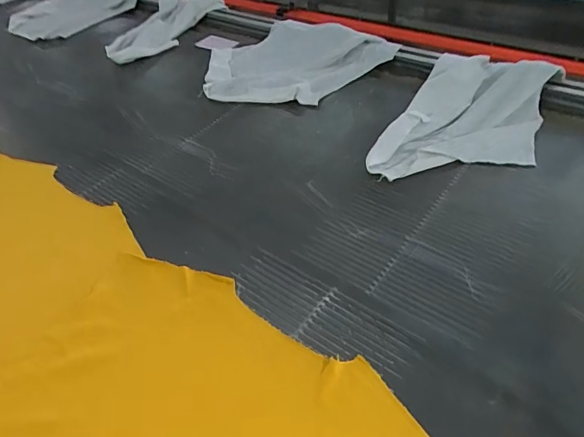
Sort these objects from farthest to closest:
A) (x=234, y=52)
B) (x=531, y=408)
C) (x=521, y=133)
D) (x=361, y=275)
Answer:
(x=234, y=52), (x=521, y=133), (x=361, y=275), (x=531, y=408)

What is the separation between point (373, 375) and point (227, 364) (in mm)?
177

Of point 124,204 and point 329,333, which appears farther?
point 124,204

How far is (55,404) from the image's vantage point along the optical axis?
1.669ft

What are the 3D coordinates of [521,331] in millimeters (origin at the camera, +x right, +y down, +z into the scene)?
(281, 139, 533)

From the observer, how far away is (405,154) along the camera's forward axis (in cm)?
81.8

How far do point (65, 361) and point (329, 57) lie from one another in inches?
38.07

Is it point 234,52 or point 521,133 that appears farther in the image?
point 234,52

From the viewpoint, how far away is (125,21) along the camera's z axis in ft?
5.150

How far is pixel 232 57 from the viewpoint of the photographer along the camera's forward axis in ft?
4.028

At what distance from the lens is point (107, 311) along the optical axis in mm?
612

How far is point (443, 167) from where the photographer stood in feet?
2.577

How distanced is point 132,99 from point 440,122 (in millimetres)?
694

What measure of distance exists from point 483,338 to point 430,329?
0.204 ft

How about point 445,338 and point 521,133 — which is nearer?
point 445,338

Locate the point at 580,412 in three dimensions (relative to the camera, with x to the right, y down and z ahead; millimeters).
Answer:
(307, 206, 463)

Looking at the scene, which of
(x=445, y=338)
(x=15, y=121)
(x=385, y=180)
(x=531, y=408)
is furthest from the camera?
(x=15, y=121)

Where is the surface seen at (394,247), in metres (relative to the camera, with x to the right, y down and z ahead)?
(0.153, 0.044, 0.646)

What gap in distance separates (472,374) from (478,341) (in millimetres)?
45

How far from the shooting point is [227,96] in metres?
0.992

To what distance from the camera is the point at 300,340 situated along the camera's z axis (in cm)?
55.2

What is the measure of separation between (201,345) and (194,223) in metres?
0.239

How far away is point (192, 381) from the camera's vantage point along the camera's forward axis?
0.523 meters
